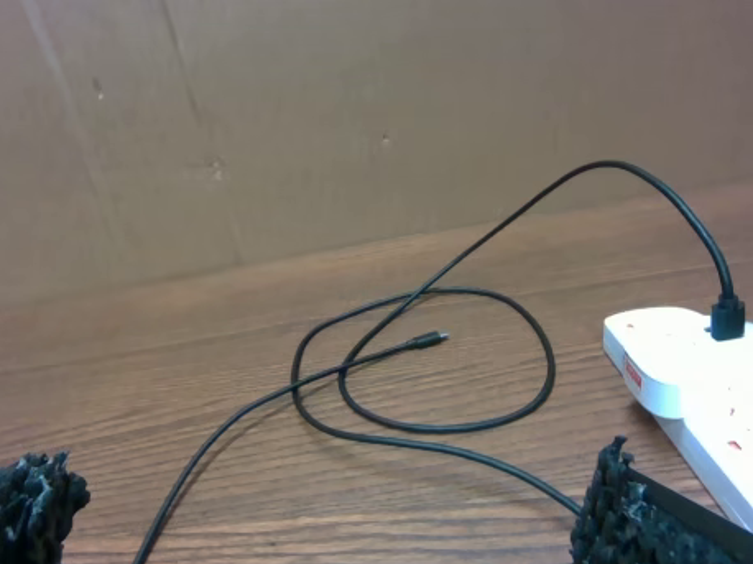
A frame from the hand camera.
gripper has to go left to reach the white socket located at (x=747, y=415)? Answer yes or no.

No

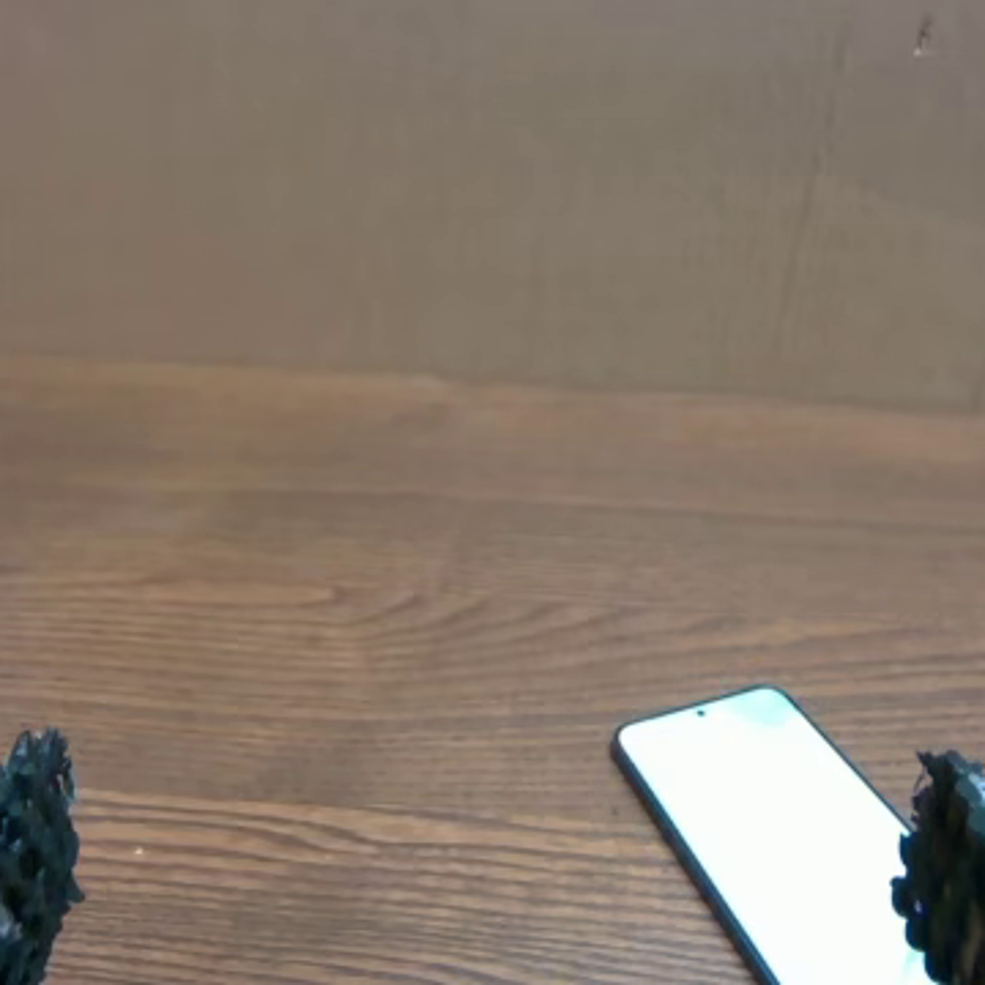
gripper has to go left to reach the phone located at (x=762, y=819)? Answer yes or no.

No

